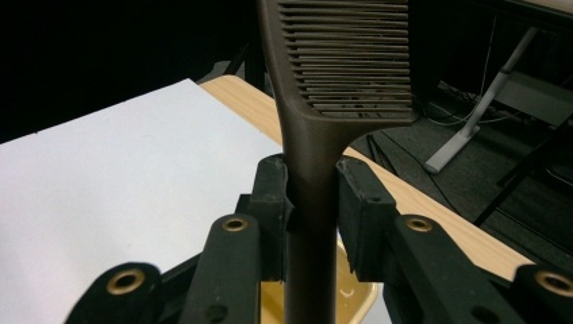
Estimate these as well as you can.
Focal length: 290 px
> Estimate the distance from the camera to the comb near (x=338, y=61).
0.085 m or so.
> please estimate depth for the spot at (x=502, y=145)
Around 1.474 m.
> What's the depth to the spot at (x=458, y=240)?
The depth is 0.357 m.
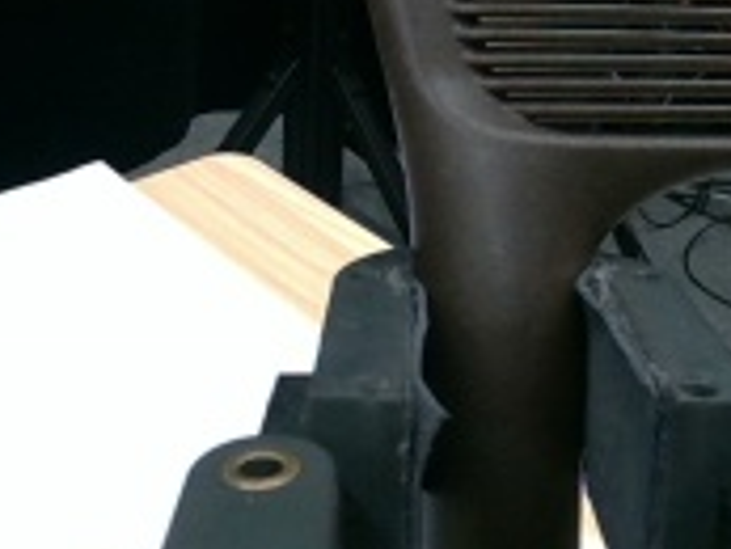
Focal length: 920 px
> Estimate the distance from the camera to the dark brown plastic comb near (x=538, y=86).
0.088 m or so.
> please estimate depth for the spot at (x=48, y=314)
Around 0.429 m.
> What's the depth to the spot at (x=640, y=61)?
The depth is 0.087 m.
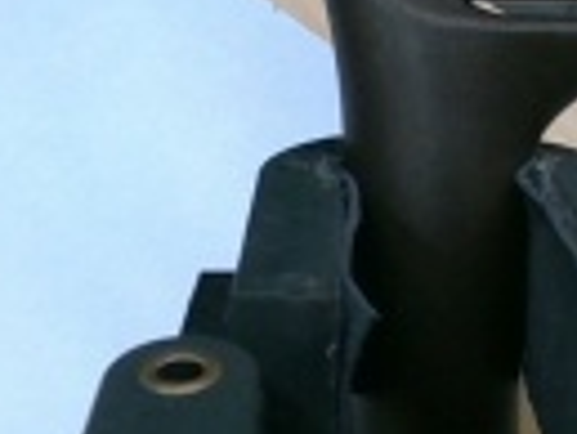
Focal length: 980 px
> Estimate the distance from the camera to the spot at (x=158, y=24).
0.374 m or so.
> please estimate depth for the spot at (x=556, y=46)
Around 0.087 m.
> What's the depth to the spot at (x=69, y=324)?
The depth is 0.277 m.
